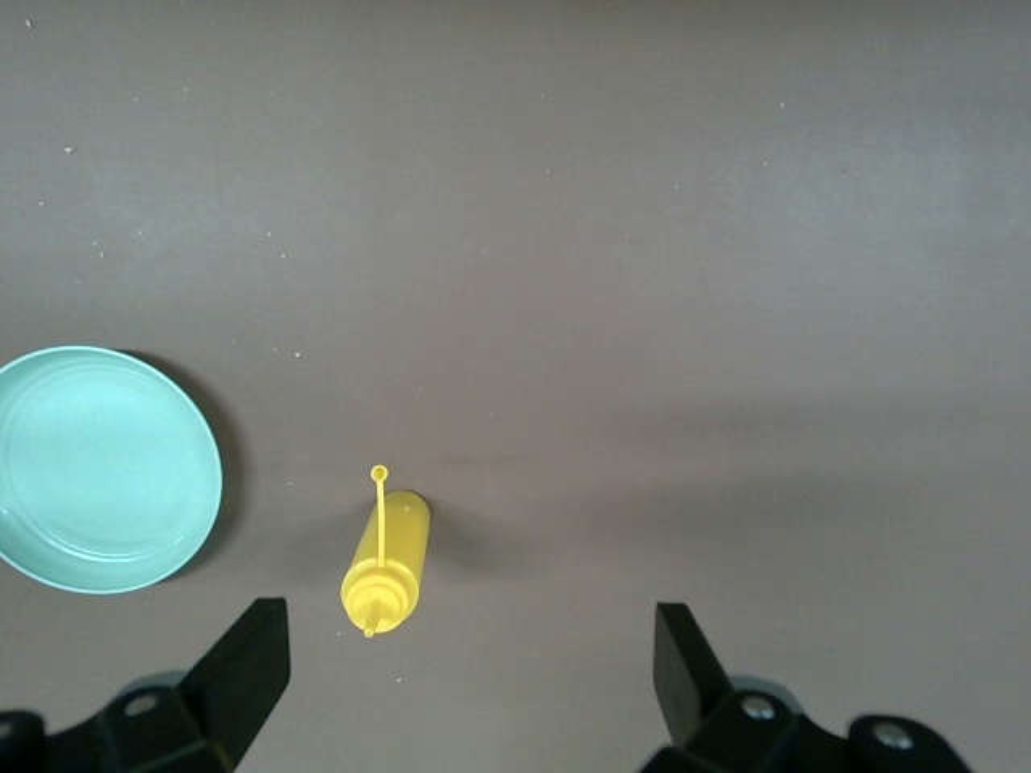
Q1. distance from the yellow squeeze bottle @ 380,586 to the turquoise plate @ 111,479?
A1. Around 279 millimetres.

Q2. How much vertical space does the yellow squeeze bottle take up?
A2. I'd say 149 millimetres.

